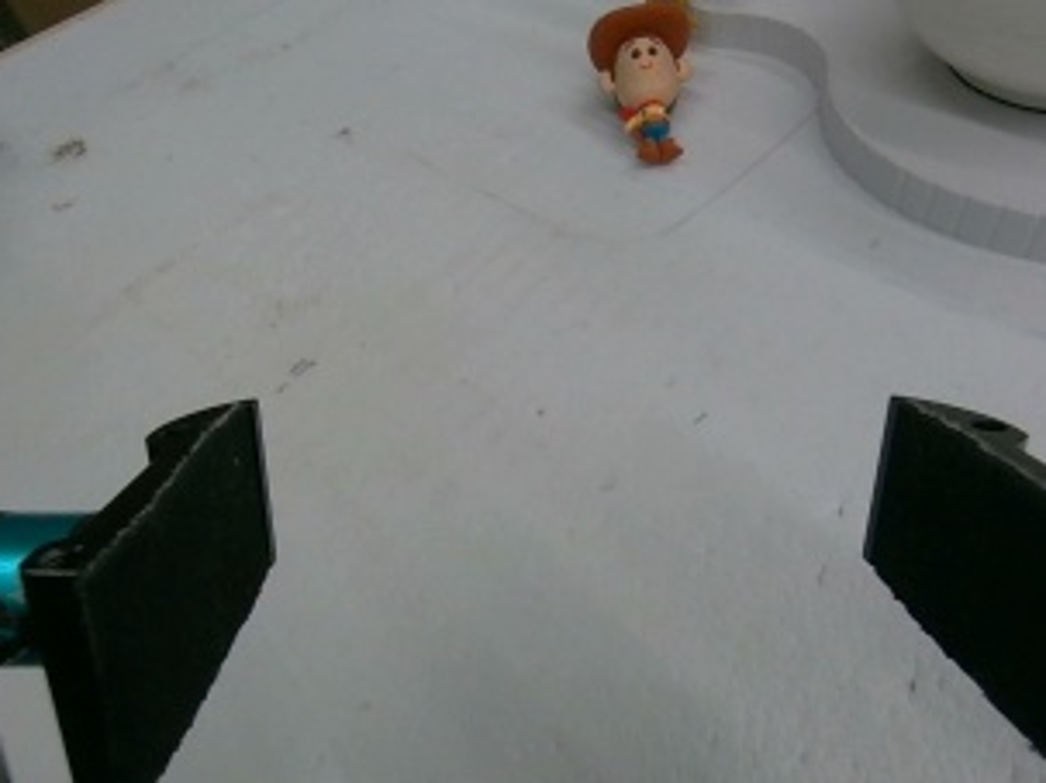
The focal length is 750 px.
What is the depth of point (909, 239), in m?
0.231
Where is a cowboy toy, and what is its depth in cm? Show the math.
Position in the image: (640, 36)
Edge pixels: (602, 82), (685, 82)
Size in pixels = 685 − 602 = 83 px
Real size ≈ 3.2 cm
Distance = focal length × real size / size in pixels = 750 × 3.2 / 83 = 28.9 cm
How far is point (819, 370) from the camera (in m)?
0.204
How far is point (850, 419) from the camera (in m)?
0.193
